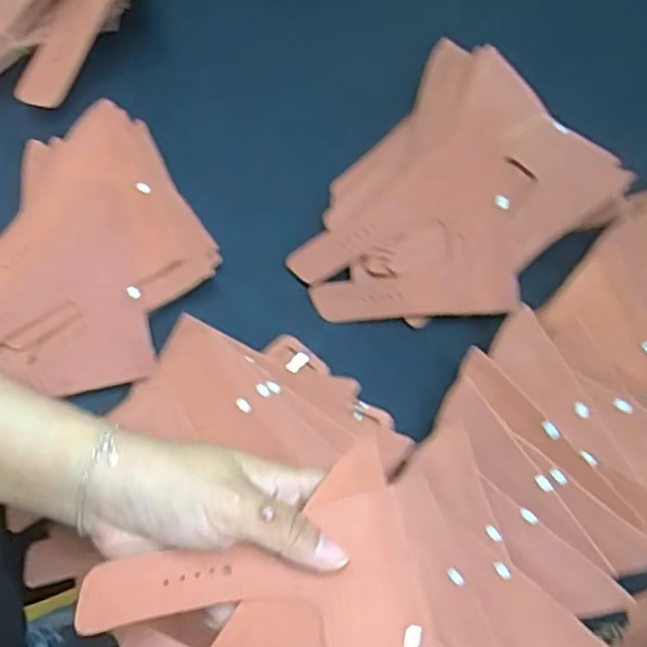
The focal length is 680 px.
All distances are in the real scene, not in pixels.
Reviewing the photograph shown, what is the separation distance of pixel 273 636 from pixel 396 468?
0.17 meters

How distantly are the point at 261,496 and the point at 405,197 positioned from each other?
276 millimetres

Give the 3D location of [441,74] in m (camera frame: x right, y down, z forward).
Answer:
(0.094, -0.199, 0.541)

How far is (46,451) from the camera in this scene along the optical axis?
0.980 ft

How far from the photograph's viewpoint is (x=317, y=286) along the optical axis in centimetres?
52.6

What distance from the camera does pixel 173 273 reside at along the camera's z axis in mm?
516

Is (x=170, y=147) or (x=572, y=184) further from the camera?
(x=170, y=147)

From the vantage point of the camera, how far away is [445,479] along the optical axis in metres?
0.45

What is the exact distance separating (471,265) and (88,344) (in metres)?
0.29

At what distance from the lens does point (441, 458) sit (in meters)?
0.45

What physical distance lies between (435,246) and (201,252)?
17.7 centimetres

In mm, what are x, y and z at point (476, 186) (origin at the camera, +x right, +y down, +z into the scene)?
(113, -101, 501)

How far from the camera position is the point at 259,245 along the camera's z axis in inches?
21.30

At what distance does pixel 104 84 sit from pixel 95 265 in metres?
0.17

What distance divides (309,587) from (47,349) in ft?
1.00

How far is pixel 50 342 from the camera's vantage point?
20.22 inches

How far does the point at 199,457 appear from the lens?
0.987ft

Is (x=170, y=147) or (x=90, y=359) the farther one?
(x=170, y=147)

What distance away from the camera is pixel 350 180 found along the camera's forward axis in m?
0.54

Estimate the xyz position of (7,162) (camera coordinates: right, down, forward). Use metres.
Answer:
(-0.262, -0.134, 0.560)

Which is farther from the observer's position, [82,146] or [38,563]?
[82,146]
